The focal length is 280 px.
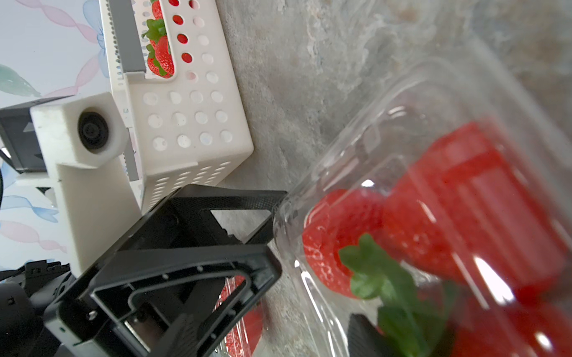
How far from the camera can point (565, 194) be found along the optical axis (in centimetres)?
7.5

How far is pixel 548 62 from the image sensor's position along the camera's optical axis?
7.3cm

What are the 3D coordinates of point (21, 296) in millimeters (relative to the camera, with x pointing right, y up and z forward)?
(-159, -66, 166)

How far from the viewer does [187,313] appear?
0.479 feet

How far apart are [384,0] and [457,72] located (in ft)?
0.13

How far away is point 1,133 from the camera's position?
12.6 centimetres

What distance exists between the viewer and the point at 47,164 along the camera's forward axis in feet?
0.41

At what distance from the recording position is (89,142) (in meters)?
0.13

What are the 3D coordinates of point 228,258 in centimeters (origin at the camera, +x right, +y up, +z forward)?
(-2.5, -3.2, 11.9)

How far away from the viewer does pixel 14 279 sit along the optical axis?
0.21 meters

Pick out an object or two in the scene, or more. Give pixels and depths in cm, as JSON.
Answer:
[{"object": "white perforated basket", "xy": [179, 110], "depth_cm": 19.0}]

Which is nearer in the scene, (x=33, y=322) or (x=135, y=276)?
(x=135, y=276)

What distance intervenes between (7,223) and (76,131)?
0.69 meters

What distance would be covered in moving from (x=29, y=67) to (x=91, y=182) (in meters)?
0.58

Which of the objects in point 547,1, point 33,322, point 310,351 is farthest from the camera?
point 310,351

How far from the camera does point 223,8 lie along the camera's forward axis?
0.742ft

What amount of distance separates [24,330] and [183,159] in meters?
0.12

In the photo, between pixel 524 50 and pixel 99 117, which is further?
pixel 99 117
